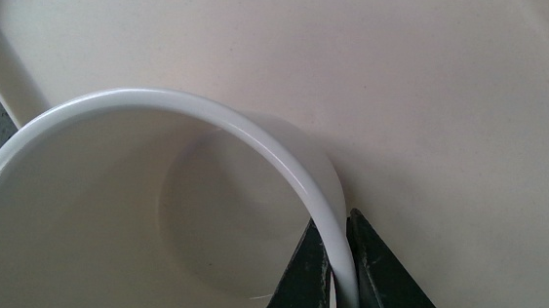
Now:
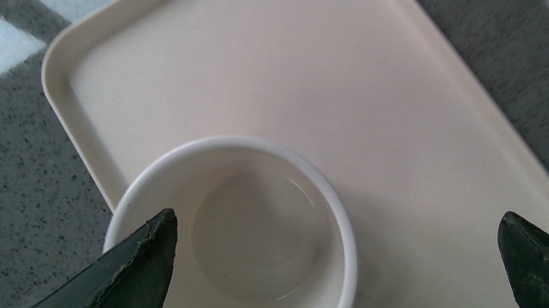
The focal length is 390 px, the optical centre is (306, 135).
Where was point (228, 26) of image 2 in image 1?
out of view
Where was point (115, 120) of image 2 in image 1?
[55, 62]
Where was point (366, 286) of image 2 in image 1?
hidden
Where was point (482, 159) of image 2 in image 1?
out of view
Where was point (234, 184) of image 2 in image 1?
[214, 145]
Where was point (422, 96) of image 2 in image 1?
[471, 19]
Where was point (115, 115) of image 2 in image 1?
[55, 55]
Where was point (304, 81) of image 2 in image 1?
[306, 2]
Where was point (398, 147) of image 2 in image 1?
[435, 92]
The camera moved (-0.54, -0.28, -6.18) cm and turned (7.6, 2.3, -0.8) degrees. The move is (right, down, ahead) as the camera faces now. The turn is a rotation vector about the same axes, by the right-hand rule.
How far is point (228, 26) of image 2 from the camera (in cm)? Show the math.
In image 1: out of view, so can't triangulate
Depth by eye: about 25.0 cm
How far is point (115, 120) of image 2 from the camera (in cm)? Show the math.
In image 1: (55, 62)
Lens distortion: small
Without the rotation = (55, 62) rotated by (-7.6, -2.3, 0.8) degrees = (37, 110)
Parallax in x = 37 - 115 = -78 px
Pixels from centre = 37 - 306 = -269 px
Depth = (focal length * move right - pixels from centre * move ahead) / parallax = (390 * (-0.54) - (-269) * (-6.18)) / (-78) = (-210.6 - 1662.42) / (-78) = -1873.02 / (-78) = 24.0 cm
